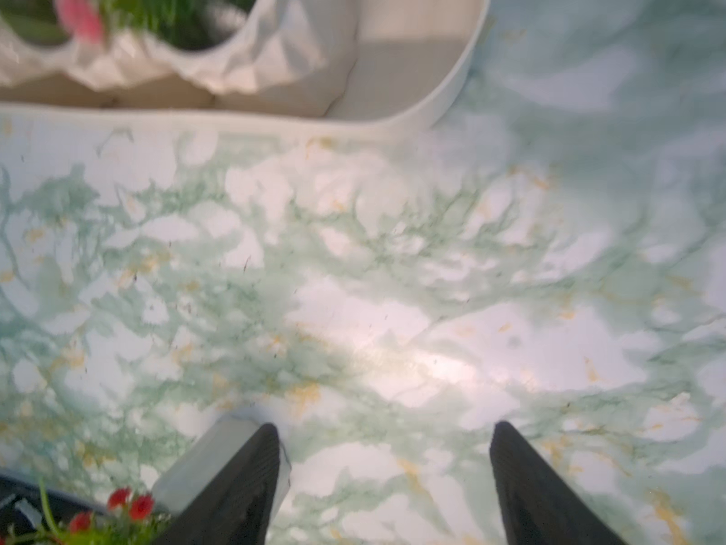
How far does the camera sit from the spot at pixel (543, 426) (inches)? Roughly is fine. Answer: 8 inches.
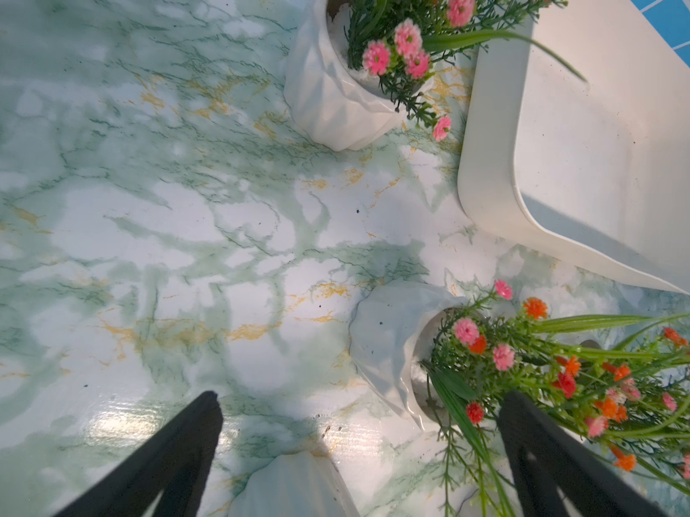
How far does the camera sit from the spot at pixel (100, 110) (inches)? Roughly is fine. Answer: 7 inches.
